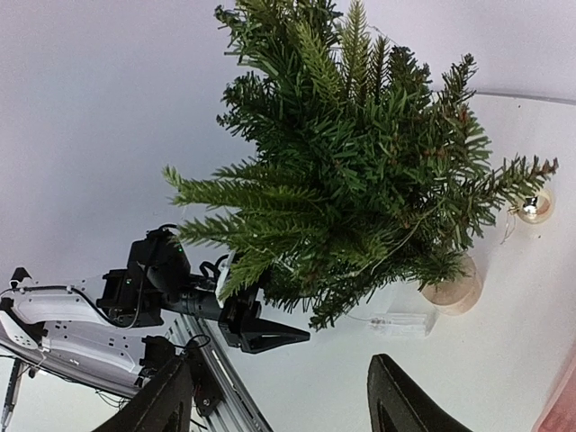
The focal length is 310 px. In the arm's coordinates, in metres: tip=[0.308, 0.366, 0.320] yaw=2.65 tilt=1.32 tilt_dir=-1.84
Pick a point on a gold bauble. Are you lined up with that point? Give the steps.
Gold bauble: at (535, 209)
Going straight down, the gripper lands at: (463, 408)
Offset right in the image ≈ 0.174 m
Offset up in the image ≈ 0.178 m
Image right, in the arm's axes = (cos(yaw), sin(yaw)) = (cos(2.65), sin(2.65)) = (-0.882, 0.472)
Image up, in the arm's axes = (-sin(yaw), cos(yaw)) = (-0.472, -0.882)
Move = offset right × image right + offset up × image up = 0.174 × (-0.882, 0.472) + 0.178 × (-0.472, -0.882) = (-0.237, -0.075) m
Goal = tip + move = (0.308, 0.366) + (-0.237, -0.075) = (0.071, 0.291) m
Distance to move = √((-0.237)² + (-0.075)²) = 0.249 m
Lined up (within 0.02 m)? 0.249 ≥ 0.02, so no
